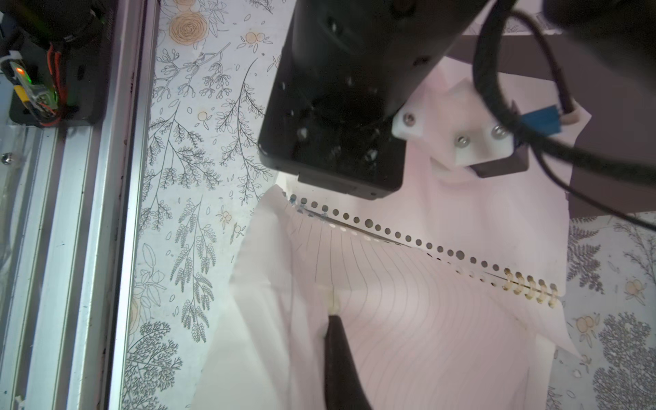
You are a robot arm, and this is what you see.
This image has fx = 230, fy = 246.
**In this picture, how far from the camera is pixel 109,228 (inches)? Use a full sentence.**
Measured from the camera, pixel 109,228 is 7.6 inches away.

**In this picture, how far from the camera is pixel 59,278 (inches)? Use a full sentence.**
Measured from the camera, pixel 59,278 is 7.2 inches away.

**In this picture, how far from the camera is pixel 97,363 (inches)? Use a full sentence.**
Measured from the camera, pixel 97,363 is 6.9 inches away.

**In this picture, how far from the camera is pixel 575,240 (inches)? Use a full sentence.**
Measured from the camera, pixel 575,240 is 8.2 inches away.

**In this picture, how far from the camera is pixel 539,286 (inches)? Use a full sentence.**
Measured from the camera, pixel 539,286 is 7.7 inches away.

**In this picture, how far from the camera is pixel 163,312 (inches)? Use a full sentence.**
Measured from the camera, pixel 163,312 is 7.3 inches away.

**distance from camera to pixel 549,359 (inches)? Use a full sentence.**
From the lens, pixel 549,359 is about 7.4 inches away.

